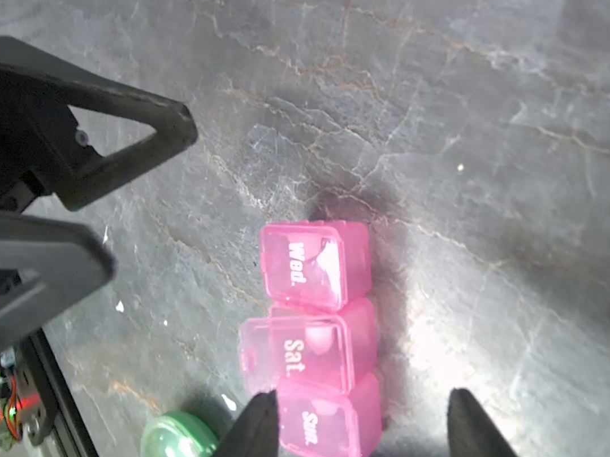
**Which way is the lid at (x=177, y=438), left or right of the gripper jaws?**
I'm going with left.

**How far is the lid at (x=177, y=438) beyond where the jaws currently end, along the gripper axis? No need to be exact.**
The lid at (x=177, y=438): 0.07 meters.

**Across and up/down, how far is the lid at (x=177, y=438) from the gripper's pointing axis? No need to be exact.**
It's 0.10 meters to the left and 0.12 meters down in the gripper's frame.

